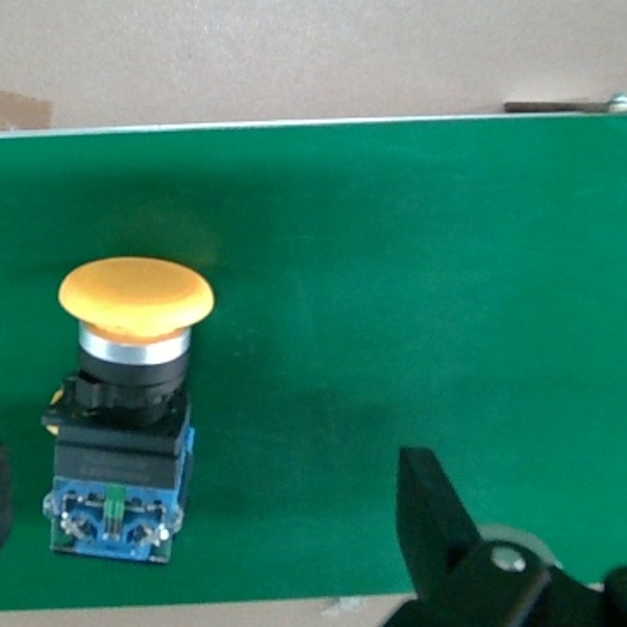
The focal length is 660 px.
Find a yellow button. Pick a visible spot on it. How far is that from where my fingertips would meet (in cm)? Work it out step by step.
Where the fingertips would meet: at (210, 464), depth: about 16.4 cm
Yellow button: at (134, 298), depth: about 16.1 cm
Forward = object depth - fingertip depth = 16.1 - 16.4 = -0.3 cm
Right of the fingertips: about -1.8 cm
Down from the fingertips: about -4.2 cm
Straight-line distance = sqrt(forward^2 + right^2 + down^2) = sqrt((-0.3)^2 + (-1.8)^2 + (-4.2)^2) = 4.6 cm
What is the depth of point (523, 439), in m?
0.199
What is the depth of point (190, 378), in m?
0.193
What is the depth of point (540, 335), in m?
0.193
